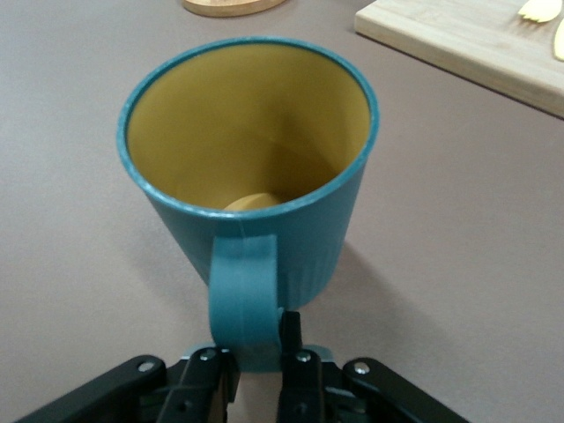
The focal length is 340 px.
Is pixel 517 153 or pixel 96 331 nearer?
pixel 96 331

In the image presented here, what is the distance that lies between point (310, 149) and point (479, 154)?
0.414ft

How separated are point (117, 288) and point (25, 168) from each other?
0.136m

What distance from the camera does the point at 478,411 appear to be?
0.465 ft

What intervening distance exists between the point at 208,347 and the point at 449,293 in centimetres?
12.0

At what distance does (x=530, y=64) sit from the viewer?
0.243 m

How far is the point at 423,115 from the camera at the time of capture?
24.6 centimetres

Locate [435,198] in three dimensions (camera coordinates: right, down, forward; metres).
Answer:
(0.090, -0.010, 0.204)

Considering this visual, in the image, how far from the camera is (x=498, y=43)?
26.1 centimetres

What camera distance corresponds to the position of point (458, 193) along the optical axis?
205 millimetres

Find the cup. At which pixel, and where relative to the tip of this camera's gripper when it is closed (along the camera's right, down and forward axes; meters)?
(248, 132), offset (-0.008, -0.103, 0.004)

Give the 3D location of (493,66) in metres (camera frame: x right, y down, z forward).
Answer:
(0.153, -0.109, 0.247)

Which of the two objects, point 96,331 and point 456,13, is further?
point 456,13

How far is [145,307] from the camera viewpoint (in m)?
0.179

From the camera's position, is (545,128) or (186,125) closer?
(186,125)

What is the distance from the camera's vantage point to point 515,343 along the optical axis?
0.509 ft

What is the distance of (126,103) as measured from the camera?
0.121 m
